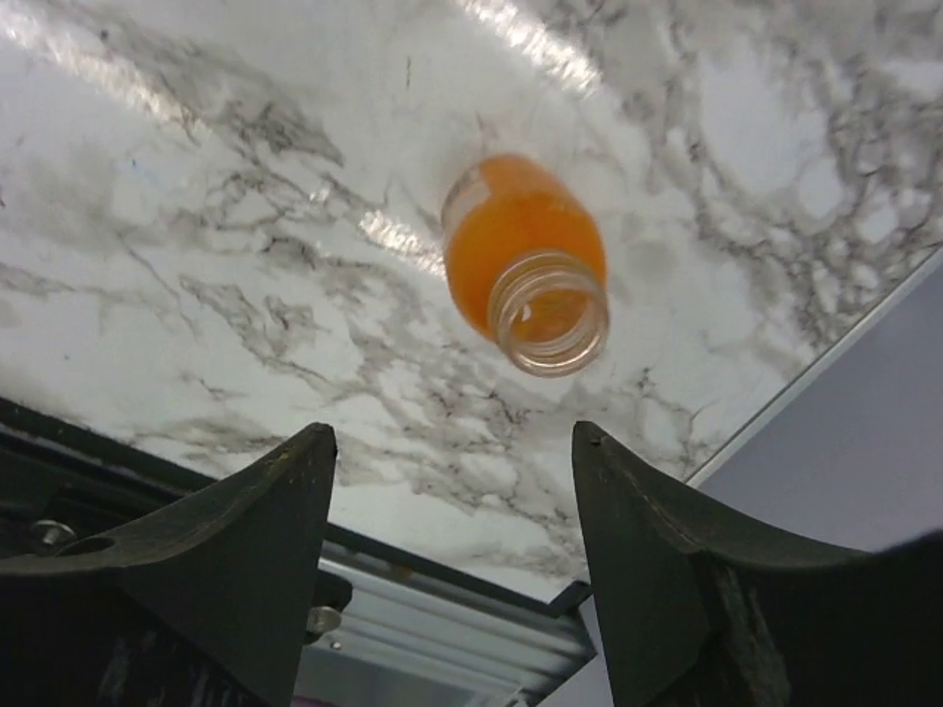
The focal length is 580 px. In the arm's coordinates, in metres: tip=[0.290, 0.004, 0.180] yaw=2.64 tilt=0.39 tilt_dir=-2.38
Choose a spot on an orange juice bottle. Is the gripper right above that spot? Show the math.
Orange juice bottle: pixel (525, 258)
Spot straight below the gripper: (422, 244)
Gap right in the image ≈ 0.031 m
Gap up in the image ≈ 0.024 m (measured in the arm's xy plane; from this camera angle, the point appears below the landing spot)
Image right, in the arm's axes = (cos(yaw), sin(yaw)) = (cos(2.64), sin(2.64)) = (-0.877, 0.481)
Image up, in the arm's axes = (-sin(yaw), cos(yaw)) = (-0.481, -0.877)
Move = gap right × image right + gap up × image up = 0.031 × (-0.877, 0.481) + 0.024 × (-0.481, -0.877) = (-0.039, -0.006) m
Target = tip + move = (0.290, 0.004) + (-0.039, -0.006) = (0.251, -0.002) m
Distance to move = √((-0.039)² + (-0.006)²) = 0.039 m
Lined up (within 0.02 m)? 0.039 ≥ 0.02, so no
